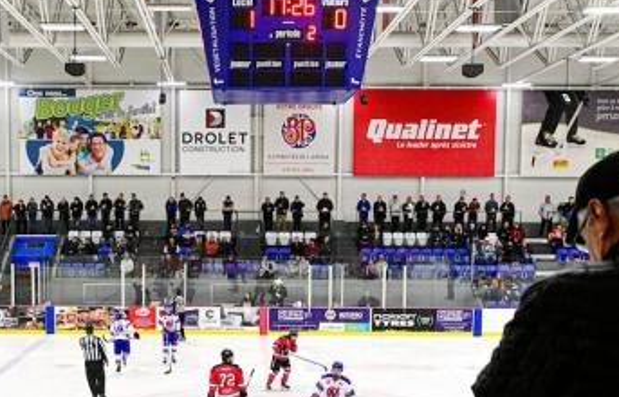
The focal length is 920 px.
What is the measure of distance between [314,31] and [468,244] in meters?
16.8

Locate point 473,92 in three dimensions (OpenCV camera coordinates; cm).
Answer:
(549, -353, 3236)

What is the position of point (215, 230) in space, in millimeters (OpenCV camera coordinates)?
(-3084, 1036, 30176)

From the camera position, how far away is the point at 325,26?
1309 centimetres

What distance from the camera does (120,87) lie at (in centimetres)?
3128

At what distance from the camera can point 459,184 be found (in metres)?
32.8

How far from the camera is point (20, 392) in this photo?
15140 mm

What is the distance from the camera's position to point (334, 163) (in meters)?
32.0

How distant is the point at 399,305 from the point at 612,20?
11.0 metres

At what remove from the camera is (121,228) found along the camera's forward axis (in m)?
29.1

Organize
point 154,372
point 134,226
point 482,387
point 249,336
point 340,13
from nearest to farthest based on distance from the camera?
point 482,387 → point 340,13 → point 154,372 → point 249,336 → point 134,226

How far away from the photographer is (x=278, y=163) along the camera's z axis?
1253 inches

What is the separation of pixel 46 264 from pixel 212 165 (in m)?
9.46

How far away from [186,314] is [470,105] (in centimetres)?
1457

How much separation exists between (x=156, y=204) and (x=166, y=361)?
14529 millimetres

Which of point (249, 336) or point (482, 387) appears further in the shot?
point (249, 336)

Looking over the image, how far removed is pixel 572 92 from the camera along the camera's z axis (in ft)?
107

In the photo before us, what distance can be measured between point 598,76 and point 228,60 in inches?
919

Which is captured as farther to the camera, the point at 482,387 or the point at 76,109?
the point at 76,109

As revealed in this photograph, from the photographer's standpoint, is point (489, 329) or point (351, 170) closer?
point (489, 329)

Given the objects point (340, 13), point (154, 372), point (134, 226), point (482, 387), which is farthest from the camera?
point (134, 226)

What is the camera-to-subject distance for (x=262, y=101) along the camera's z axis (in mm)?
14187

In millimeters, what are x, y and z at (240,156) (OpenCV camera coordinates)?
(-2362, -1442, 31696)
